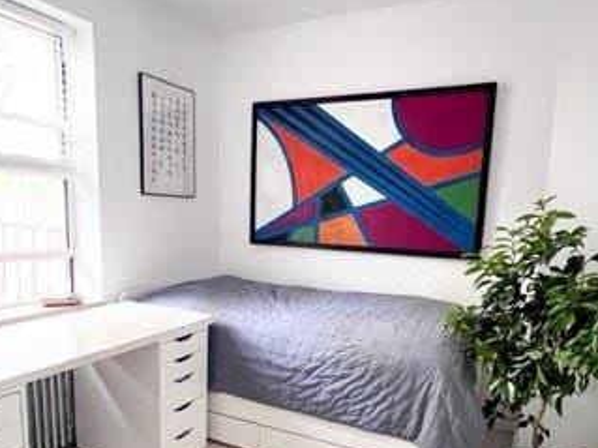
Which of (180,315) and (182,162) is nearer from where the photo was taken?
(180,315)

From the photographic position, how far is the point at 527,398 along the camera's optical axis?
169 cm

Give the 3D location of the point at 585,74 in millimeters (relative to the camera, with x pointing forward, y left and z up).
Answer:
(2174, -1233, 618)

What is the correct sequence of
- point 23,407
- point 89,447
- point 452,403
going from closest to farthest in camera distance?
point 23,407 < point 452,403 < point 89,447

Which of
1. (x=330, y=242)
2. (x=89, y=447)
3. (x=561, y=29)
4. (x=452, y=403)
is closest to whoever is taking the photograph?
(x=452, y=403)

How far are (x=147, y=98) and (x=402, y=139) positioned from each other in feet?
5.13

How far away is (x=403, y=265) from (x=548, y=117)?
1.13 m

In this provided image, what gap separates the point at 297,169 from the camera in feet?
10.9

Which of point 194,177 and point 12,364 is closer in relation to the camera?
point 12,364

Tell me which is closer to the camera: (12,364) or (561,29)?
(12,364)

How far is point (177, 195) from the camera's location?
3176mm

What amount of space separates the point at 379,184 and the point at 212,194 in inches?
50.1

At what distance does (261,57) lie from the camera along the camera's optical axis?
137 inches

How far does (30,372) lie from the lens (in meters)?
1.50

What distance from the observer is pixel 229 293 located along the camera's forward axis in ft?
9.60

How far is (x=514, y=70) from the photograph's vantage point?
279 centimetres

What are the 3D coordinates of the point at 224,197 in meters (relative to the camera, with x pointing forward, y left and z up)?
(3.64, 0.58, 0.17)

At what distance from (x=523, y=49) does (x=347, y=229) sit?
1393mm

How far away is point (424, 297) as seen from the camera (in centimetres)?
295

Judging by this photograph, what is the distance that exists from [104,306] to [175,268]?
0.69 meters

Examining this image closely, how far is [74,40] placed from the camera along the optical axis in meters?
2.64

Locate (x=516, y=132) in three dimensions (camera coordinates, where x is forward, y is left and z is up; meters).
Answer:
(2.78, -1.22, 0.48)

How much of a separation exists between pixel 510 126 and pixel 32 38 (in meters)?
2.59
